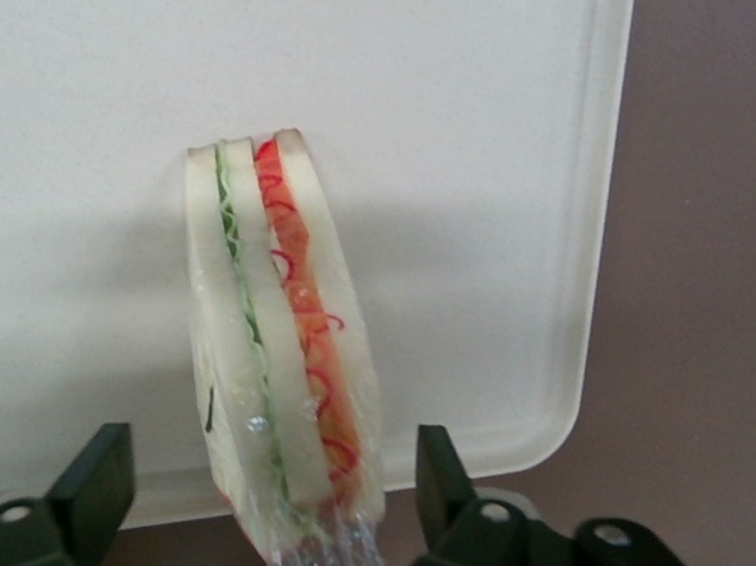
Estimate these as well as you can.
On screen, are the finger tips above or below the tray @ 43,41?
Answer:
Below.
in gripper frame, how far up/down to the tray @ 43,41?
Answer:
Up: 120 mm.
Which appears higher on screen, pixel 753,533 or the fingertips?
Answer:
The fingertips.
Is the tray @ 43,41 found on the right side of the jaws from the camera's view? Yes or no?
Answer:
no
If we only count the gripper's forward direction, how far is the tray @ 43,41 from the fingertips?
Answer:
Approximately 67 mm.
